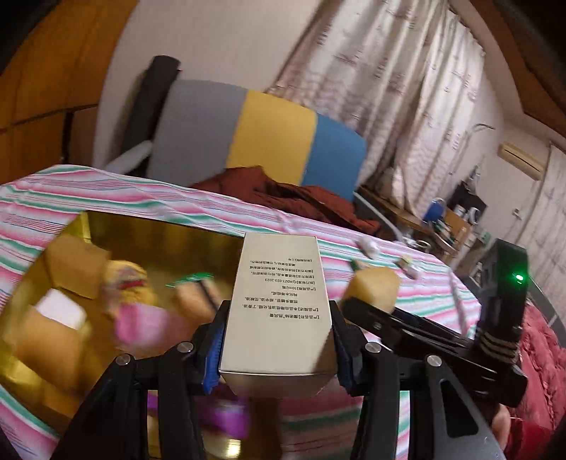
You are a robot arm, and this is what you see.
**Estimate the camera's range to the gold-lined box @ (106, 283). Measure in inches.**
It's about 6.4 in away.

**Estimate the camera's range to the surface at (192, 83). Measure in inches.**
It's about 29.4 in away.

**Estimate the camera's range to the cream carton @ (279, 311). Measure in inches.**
It's about 3.9 in away.

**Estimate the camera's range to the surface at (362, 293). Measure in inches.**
It's about 6.7 in away.

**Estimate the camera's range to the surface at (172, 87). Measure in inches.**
It's about 28.5 in away.

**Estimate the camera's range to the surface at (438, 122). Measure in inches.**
It's about 45.6 in away.

